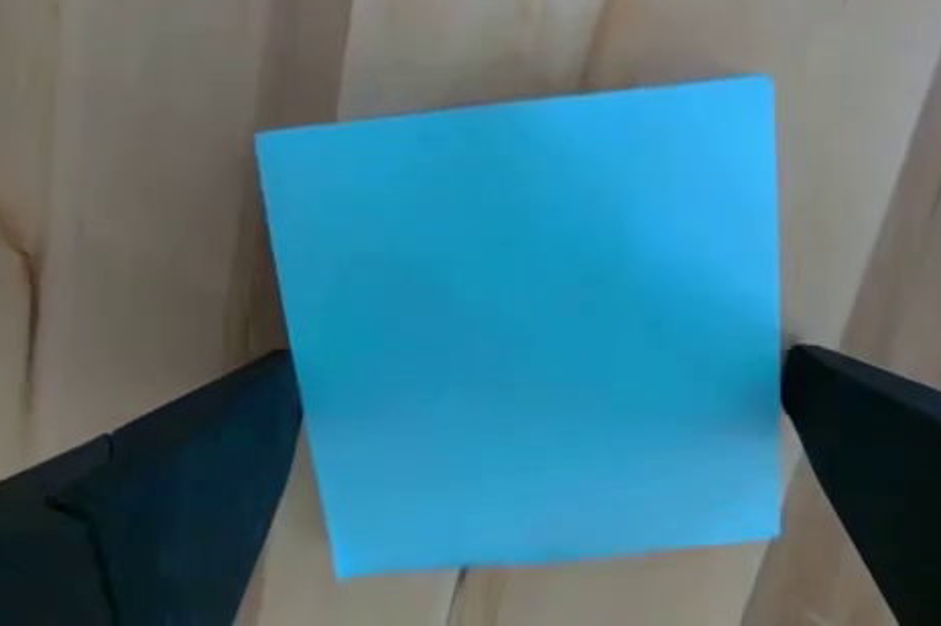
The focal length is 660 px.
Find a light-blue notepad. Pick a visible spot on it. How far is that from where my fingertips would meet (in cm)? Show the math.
Where the fingertips would meet: at (558, 376), depth: about 10.9 cm
Light-blue notepad: at (529, 259), depth: about 9.6 cm
Ahead = object depth - fingertip depth = 9.6 - 10.9 = -1.3 cm
Right of the fingertips: about -0.5 cm
Down from the fingertips: about -1.9 cm
Total distance = sqrt(ahead^2 + right^2 + down^2) = sqrt((-1.3)^2 + (-0.5)^2 + (-1.9)^2) = 2.4 cm
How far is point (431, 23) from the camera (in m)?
0.10
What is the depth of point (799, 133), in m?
0.10
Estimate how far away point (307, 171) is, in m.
0.09
